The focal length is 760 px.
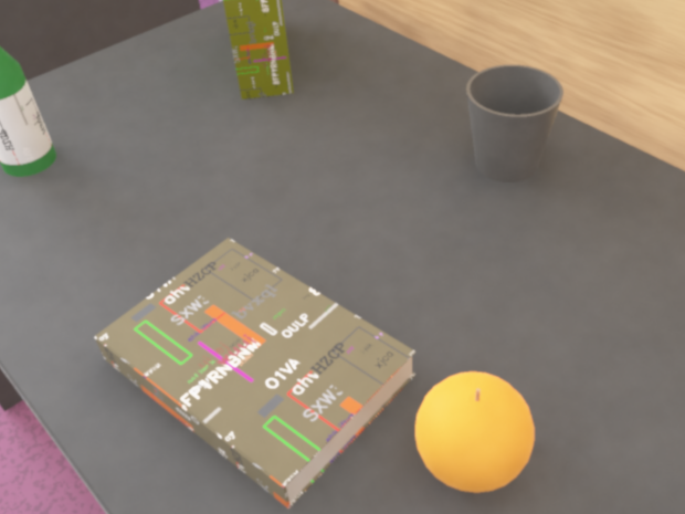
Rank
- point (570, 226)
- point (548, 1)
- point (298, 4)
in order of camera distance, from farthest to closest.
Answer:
point (298, 4)
point (548, 1)
point (570, 226)

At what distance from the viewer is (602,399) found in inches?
20.89

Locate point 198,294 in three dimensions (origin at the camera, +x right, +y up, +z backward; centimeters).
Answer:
(-11.2, -2.9, -59.4)

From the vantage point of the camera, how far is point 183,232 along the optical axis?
68.9 cm

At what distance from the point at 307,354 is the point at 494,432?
0.511ft

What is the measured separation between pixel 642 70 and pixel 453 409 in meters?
0.533

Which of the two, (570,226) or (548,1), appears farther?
(548,1)

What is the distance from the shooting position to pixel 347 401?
1.681 ft

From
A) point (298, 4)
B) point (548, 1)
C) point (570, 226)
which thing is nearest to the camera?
point (570, 226)

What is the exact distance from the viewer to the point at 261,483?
0.498m

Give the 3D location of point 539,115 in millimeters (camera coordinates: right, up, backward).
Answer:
(170, 122, -646)

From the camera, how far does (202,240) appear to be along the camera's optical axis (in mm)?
680

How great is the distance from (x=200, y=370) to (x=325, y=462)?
0.364 feet

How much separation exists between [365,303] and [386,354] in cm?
8.1

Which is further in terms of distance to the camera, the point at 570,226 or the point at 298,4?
the point at 298,4

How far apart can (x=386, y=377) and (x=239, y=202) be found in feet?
0.870

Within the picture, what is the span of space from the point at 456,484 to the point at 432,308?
0.174 metres

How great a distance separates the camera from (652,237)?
644 mm

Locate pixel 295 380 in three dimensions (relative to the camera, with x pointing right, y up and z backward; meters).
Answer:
(-0.033, -0.086, -0.528)

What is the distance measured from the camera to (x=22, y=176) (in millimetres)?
765

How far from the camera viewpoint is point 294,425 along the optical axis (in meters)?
0.502

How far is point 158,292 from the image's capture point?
59.9cm
